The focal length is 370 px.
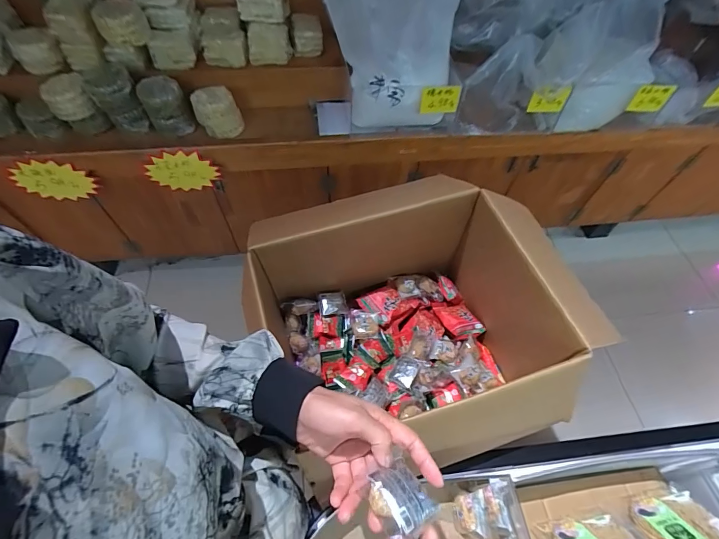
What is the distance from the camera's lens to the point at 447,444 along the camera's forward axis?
0.50 metres

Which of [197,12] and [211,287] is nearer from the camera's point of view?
[197,12]

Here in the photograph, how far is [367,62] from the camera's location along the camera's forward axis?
1010mm

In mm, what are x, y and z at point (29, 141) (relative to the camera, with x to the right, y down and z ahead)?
(-967, -375, 1077)

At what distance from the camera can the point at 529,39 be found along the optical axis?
0.99 m

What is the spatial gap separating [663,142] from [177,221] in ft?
5.54

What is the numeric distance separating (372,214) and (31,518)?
511 mm

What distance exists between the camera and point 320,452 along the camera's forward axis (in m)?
0.35

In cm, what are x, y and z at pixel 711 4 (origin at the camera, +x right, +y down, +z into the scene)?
(97.8, -73.7, 102.1)

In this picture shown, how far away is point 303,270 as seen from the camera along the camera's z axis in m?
0.68

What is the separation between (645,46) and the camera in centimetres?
91.5

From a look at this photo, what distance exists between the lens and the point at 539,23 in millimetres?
1051

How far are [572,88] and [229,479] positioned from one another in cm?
115.6

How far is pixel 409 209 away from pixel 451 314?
0.27m

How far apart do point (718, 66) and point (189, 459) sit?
1.66m

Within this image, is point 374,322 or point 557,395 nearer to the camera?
point 557,395

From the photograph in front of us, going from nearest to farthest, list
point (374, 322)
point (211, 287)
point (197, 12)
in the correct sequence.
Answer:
point (374, 322), point (197, 12), point (211, 287)

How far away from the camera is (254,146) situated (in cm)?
105.3

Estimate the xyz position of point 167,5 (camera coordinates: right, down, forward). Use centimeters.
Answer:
(-54.8, -75.4, 104.6)

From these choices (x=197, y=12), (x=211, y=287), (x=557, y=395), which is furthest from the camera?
(x=211, y=287)

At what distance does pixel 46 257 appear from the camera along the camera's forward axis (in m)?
0.21

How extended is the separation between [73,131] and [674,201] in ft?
7.25

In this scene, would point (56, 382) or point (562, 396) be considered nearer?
point (56, 382)
